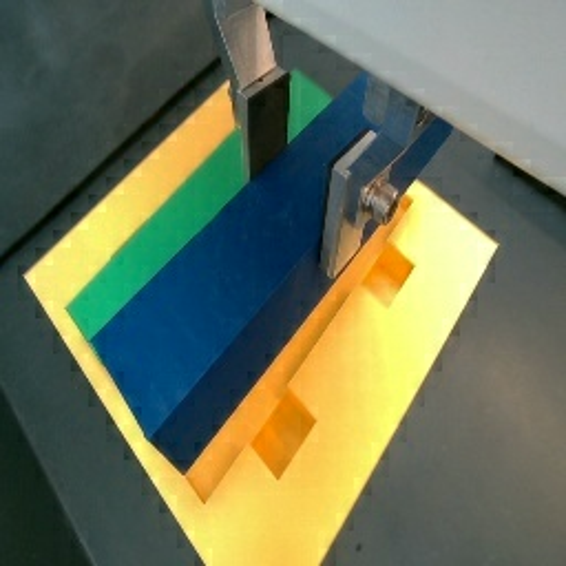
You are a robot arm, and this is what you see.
**I'd like the distance from the camera to the spot at pixel (x=321, y=244). (in cm)**
13.2 cm

**how far apart the spot at pixel (x=485, y=250) and the spot at pixel (x=208, y=394)
(in cm)**
20.4 cm

**Determine whether the spot at pixel (x=142, y=334) or the spot at pixel (x=485, y=250) is closer to the camera.**
the spot at pixel (x=142, y=334)

**how far away is the spot at pixel (x=111, y=288) from the camera in this shot
(in cm)**
19.8 cm

